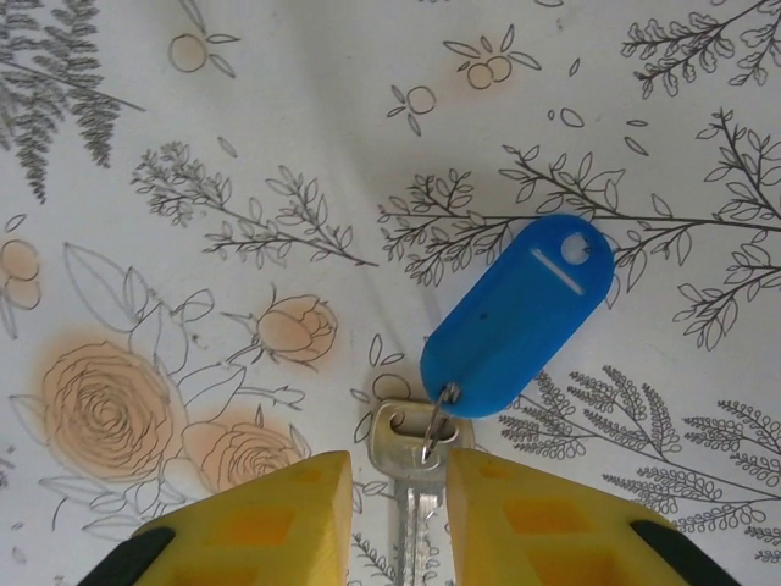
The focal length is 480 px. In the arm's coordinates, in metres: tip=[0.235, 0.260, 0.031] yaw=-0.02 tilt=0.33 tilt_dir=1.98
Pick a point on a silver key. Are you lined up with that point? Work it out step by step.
Silver key: at (399, 424)
Where the gripper would land: (410, 433)
Offset right in the picture ≈ -0.002 m
Offset up in the picture ≈ 0.002 m
Picture right, in the arm's axes = (cos(yaw), sin(yaw)) = (cos(-0.02), sin(-0.02)) = (1.000, -0.020)
Picture up, in the arm's axes = (-sin(yaw), cos(yaw)) = (0.020, 1.000)
Move = offset right × picture right + offset up × picture up = -0.002 × (1.000, -0.020) + 0.002 × (0.020, 1.000) = (-0.002, 0.002) m
Goal = tip + move = (0.235, 0.260) + (-0.002, 0.002) = (0.233, 0.262) m
Length of the move = √((-0.002)² + 0.002²) = 0.003 m
Lined up (within 0.02 m)? 0.003 < 0.02, so yes
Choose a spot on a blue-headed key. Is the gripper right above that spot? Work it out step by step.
Blue-headed key: at (530, 302)
Where the gripper would land: (410, 433)
Offset right in the picture ≈ 0.026 m
Offset up in the picture ≈ 0.032 m
Picture right, in the arm's axes = (cos(yaw), sin(yaw)) = (cos(-0.02), sin(-0.02)) = (1.000, -0.020)
Picture up, in the arm's axes = (-sin(yaw), cos(yaw)) = (0.020, 1.000)
Move = offset right × picture right + offset up × picture up = 0.026 × (1.000, -0.020) + 0.032 × (0.020, 1.000) = (0.027, 0.031) m
Goal = tip + move = (0.235, 0.260) + (0.027, 0.031) = (0.262, 0.291) m
Length of the move = √(0.027² + 0.031²) = 0.041 m
Lined up (within 0.02 m)? 0.041 ≥ 0.02, so no
